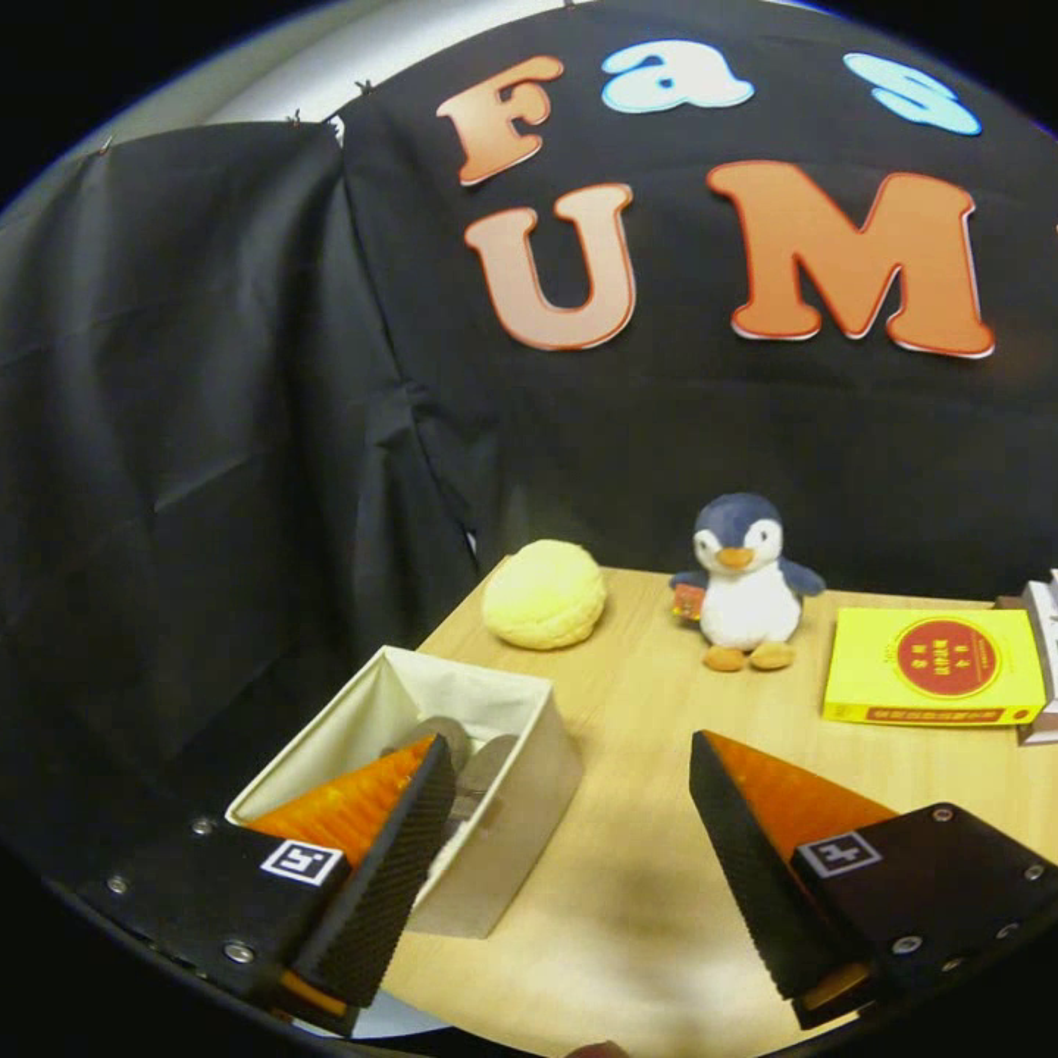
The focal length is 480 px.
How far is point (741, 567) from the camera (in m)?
0.503
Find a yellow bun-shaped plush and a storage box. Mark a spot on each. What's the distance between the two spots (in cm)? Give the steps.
Yellow bun-shaped plush: at (541, 604), depth ≈ 58.8 cm
Storage box: at (412, 688), depth ≈ 44.8 cm
Offset in the image plane ≈ 14.8 cm
Depth offset = 58.8 - 44.8 = 14.0 cm
Total distance = √(offset in the image plane² + depth offset²) = √(14.8² + 14.0²) = 20.4 cm
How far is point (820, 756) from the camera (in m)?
0.405
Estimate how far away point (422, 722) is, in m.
0.463
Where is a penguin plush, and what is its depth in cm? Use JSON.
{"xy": [757, 585], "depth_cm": 51.4}
